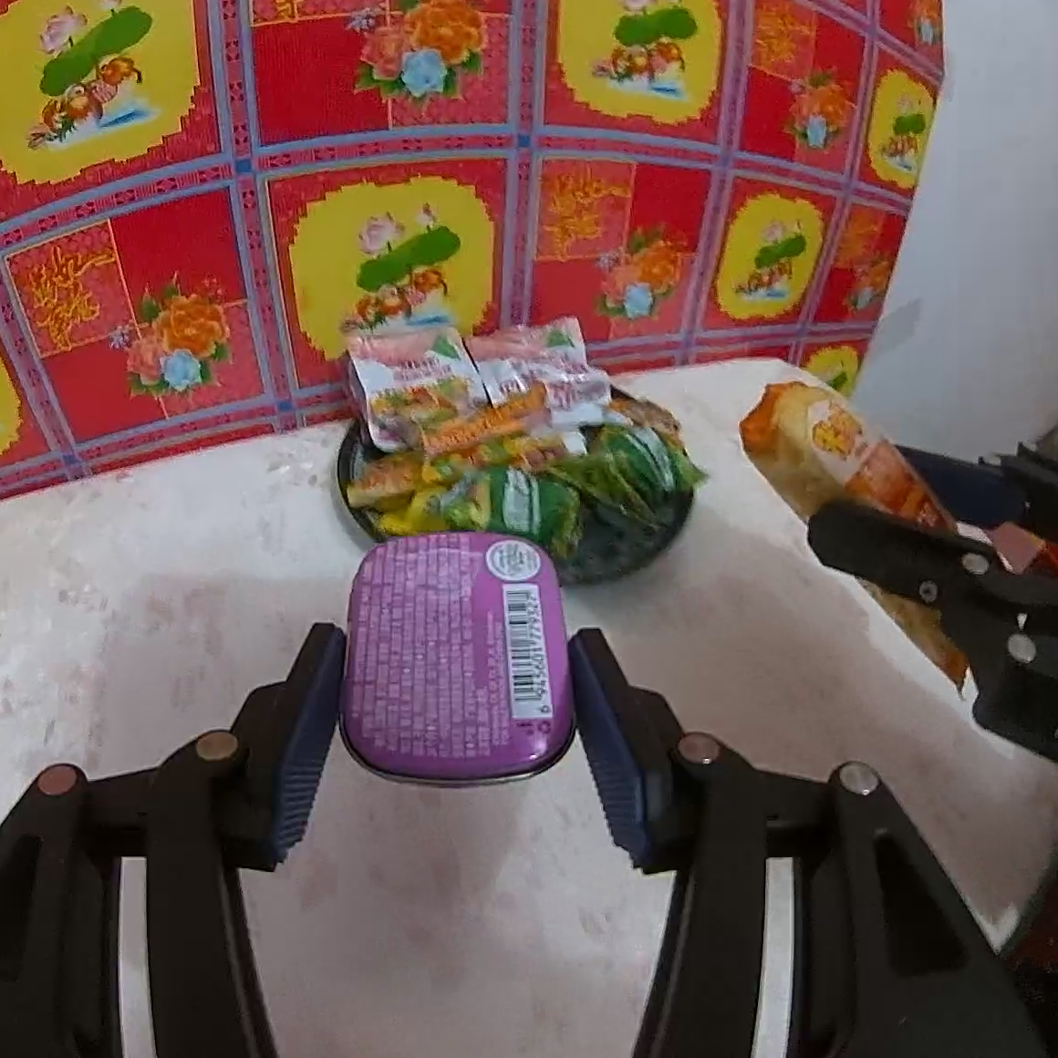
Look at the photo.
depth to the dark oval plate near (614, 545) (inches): 8.9
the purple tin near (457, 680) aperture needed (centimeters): 4.4
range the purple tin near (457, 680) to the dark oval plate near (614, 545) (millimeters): 139
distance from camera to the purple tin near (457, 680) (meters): 0.104
